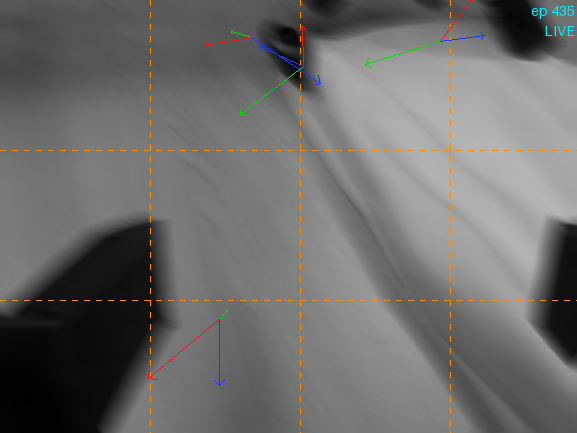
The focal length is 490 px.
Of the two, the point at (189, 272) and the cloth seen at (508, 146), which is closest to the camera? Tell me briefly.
The point at (189, 272) is the nearer one.

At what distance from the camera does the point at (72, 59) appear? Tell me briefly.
Close to 29.7 centimeters.

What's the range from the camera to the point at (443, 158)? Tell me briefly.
About 21.4 centimeters from the camera.

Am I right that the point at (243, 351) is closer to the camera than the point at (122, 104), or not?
Yes

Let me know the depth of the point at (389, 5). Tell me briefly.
About 36.5 centimeters from the camera.

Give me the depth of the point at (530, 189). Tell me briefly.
Looks like 21.7 centimeters.

